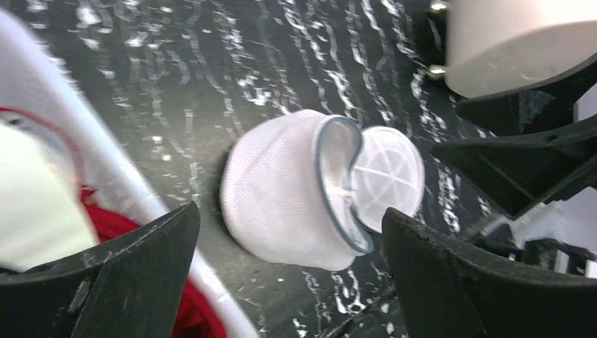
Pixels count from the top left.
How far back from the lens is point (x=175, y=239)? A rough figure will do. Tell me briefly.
118 mm, roughly.
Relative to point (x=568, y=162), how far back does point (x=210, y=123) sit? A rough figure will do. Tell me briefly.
About 154 mm further away.
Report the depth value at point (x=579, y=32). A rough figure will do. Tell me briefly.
Roughly 360 mm.
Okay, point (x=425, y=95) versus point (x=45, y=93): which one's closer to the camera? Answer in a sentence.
Pretty sure it's point (x=45, y=93).
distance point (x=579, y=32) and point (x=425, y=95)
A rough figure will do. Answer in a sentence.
I get 204 mm.
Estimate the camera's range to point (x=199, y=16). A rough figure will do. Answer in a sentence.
I'd estimate 367 mm.
